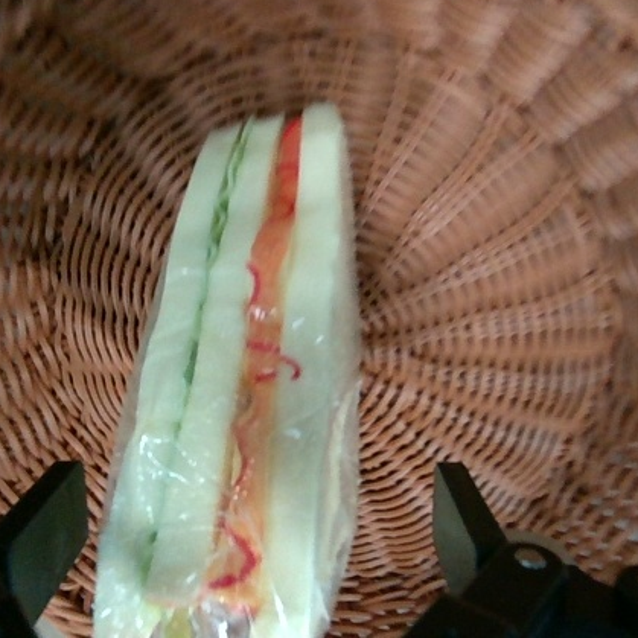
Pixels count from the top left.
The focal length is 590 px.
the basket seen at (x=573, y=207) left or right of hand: right
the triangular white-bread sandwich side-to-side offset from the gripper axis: left 0.6cm
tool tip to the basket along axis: 4.9cm
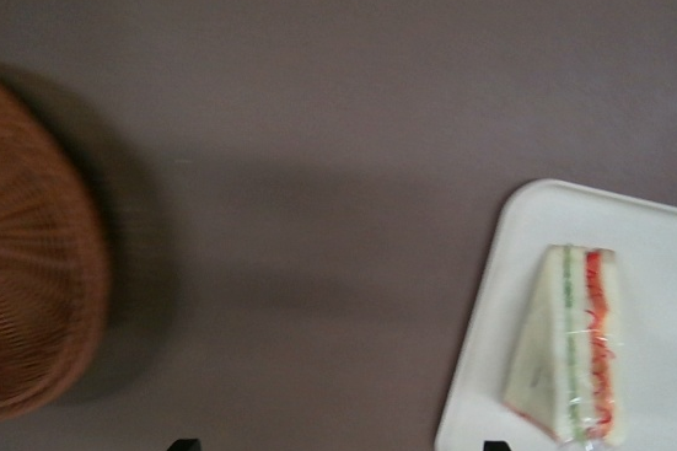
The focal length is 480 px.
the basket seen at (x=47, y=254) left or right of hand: left
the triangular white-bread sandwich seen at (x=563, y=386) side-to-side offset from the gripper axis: right 12.9cm
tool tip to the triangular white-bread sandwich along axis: 13.8cm
